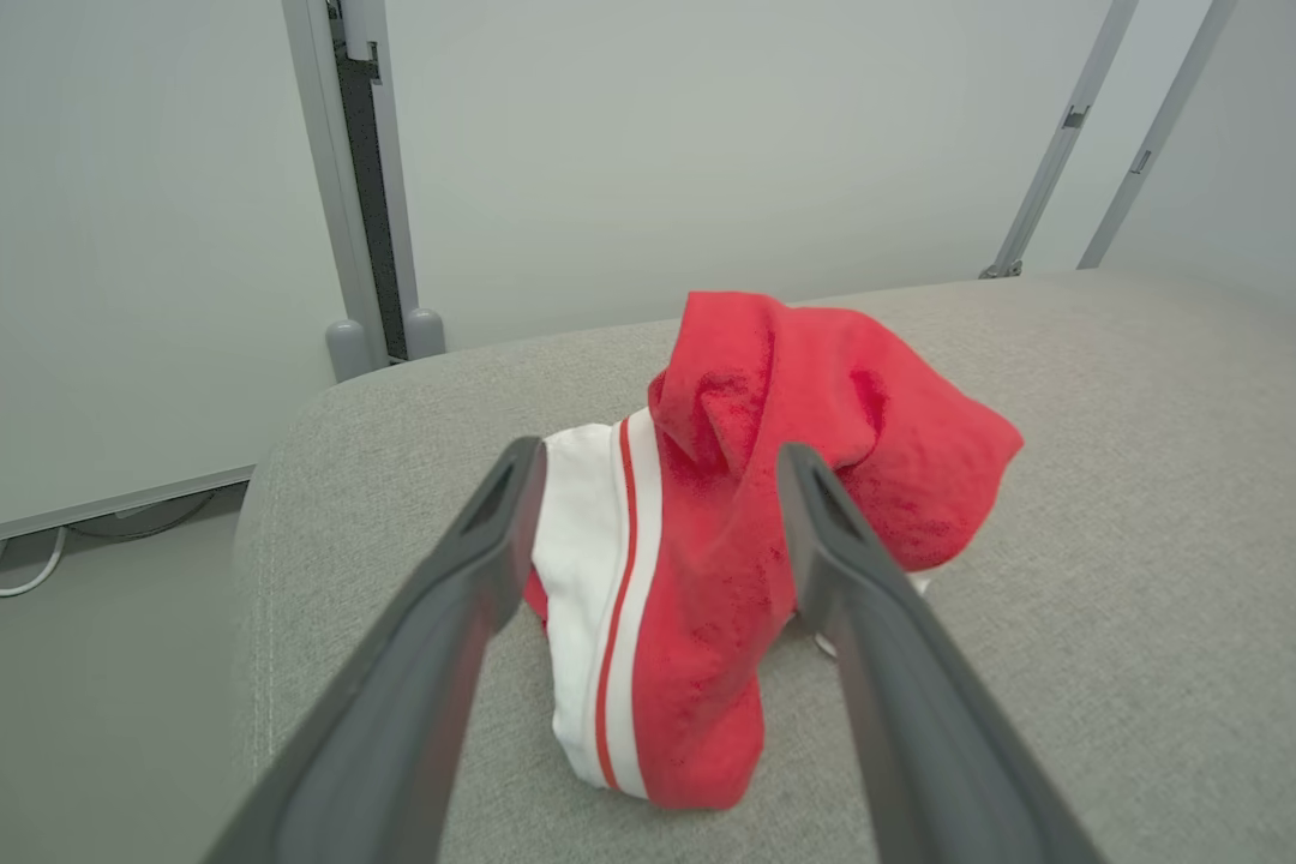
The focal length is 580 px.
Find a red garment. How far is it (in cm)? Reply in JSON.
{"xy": [744, 528], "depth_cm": 15.5}
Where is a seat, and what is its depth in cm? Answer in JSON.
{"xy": [1163, 541], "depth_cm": 29.0}
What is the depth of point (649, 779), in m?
0.160
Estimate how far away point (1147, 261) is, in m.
0.911
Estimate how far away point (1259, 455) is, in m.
0.371
